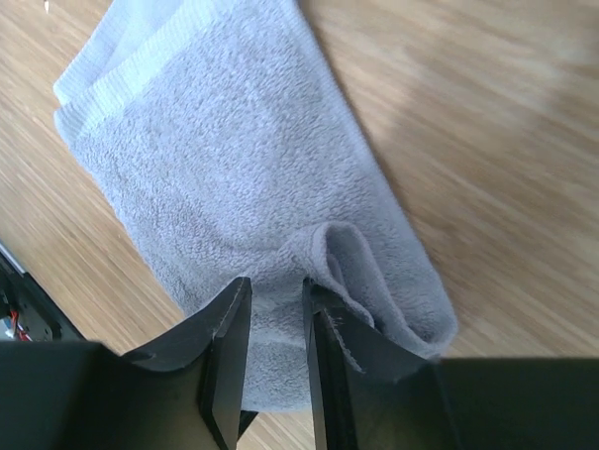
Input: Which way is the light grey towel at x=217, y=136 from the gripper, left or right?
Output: Left.
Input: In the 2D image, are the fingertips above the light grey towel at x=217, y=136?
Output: No.
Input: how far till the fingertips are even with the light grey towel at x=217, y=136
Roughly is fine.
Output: 2 in.
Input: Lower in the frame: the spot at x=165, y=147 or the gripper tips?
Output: The gripper tips.
